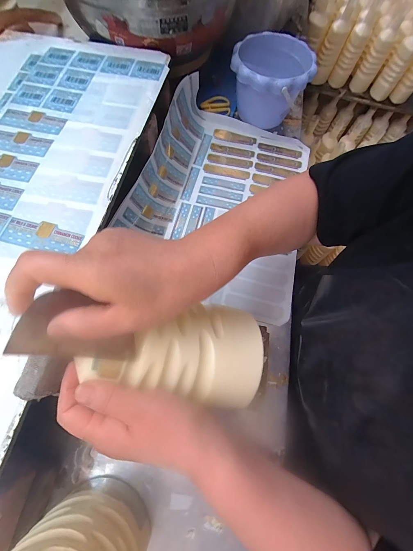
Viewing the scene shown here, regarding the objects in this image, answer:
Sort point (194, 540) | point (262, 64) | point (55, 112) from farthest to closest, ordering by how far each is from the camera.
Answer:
point (262, 64), point (55, 112), point (194, 540)

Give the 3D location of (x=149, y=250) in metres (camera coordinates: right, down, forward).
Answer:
(-0.042, -0.019, 0.180)

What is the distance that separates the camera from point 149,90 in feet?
1.20

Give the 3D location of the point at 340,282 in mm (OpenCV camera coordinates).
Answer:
(149, 8, 272)

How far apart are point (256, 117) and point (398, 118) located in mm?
1007

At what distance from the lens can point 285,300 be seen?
1.299 feet

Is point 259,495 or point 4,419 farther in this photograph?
point 4,419

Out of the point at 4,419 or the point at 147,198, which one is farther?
the point at 147,198

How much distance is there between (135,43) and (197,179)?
226 mm

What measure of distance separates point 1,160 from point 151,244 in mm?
294

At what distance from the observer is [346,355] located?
0.25 m

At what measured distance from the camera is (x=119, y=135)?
0.34 meters

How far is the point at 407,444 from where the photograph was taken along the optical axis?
0.591 ft

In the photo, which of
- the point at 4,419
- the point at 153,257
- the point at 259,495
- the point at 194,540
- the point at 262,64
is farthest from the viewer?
the point at 262,64

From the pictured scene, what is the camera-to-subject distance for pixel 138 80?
1.228ft

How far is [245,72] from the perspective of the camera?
426 mm

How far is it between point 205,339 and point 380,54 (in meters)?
1.37

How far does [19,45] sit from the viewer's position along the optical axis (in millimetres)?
406

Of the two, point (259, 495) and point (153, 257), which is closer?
point (153, 257)

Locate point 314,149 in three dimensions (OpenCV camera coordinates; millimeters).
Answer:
(444, -518, 999)

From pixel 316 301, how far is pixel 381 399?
0.12 meters

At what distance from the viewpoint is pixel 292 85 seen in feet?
1.39

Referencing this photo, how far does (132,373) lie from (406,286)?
0.805 feet
